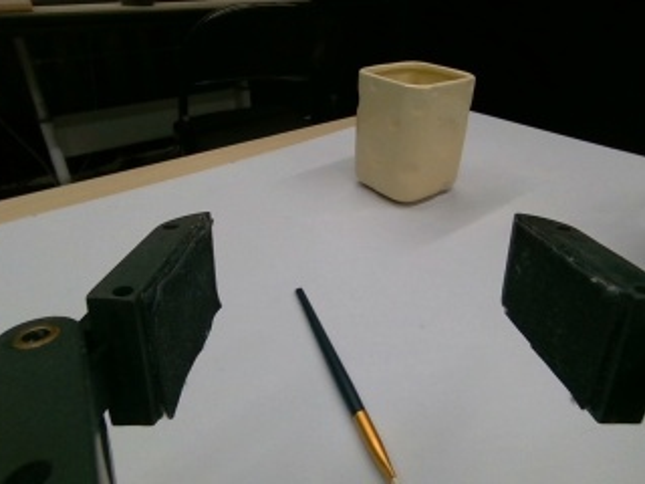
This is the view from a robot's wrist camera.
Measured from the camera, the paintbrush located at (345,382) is 0.228 meters away.
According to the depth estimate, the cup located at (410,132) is 0.363 meters from the camera.
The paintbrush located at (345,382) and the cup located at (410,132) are 0.222 meters apart.
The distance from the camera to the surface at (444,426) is 0.212 meters.
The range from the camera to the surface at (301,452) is 0.201 meters.
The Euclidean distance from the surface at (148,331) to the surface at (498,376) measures 0.216 meters.
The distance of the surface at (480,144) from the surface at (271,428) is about 0.464 meters.
